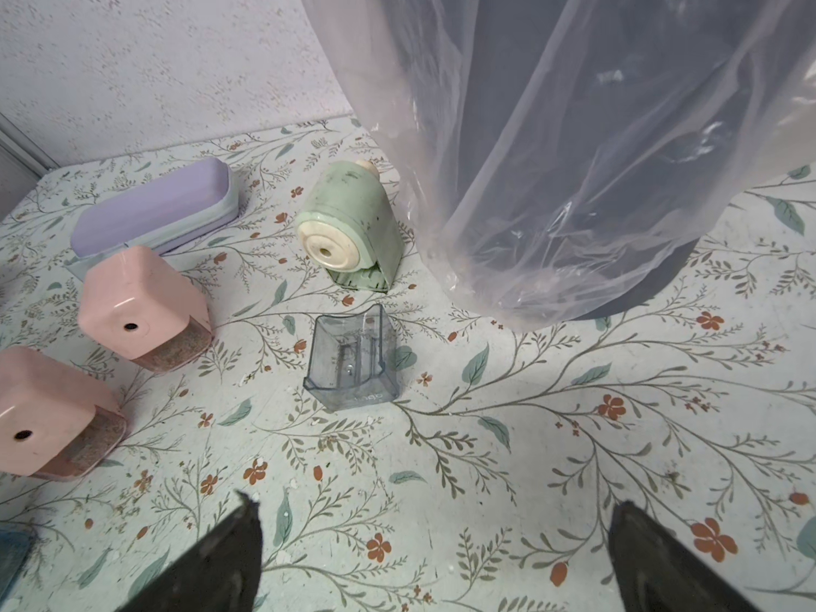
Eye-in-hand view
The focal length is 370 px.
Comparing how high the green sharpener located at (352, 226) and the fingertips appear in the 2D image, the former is higher.
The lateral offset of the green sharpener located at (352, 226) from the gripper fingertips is 0.06 m to the left.
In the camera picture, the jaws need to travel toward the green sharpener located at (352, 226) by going up.
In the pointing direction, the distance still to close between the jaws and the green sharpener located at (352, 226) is 0.19 m.
